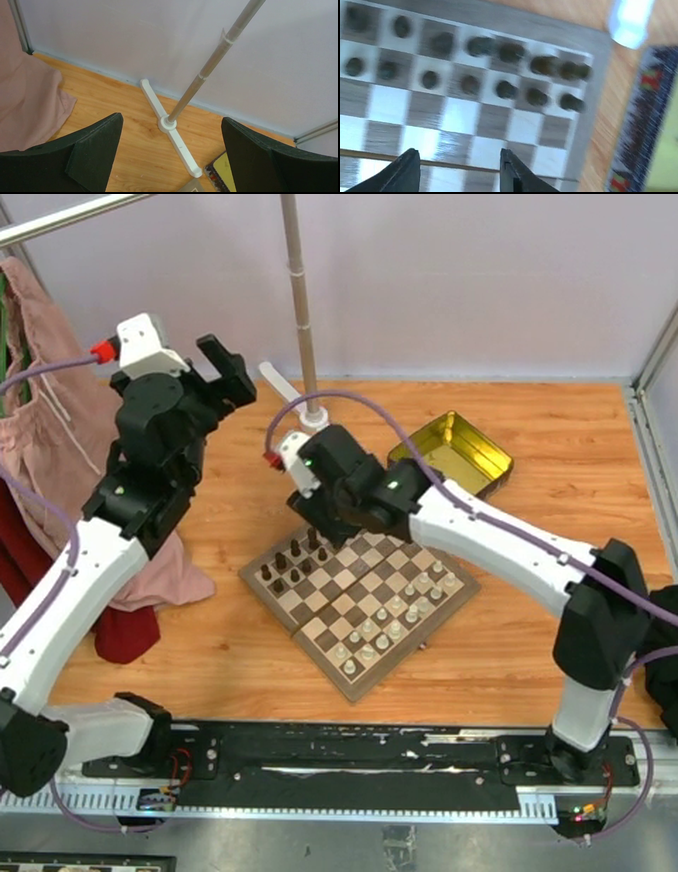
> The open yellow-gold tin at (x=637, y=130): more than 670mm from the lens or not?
No
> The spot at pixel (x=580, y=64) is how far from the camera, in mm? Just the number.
307
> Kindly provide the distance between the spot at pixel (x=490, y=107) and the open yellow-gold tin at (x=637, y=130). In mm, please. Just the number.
152
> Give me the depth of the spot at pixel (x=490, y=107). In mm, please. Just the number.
285
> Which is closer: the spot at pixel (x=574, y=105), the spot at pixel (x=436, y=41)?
spot at pixel (x=436, y=41)
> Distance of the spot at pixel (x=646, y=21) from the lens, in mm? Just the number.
351
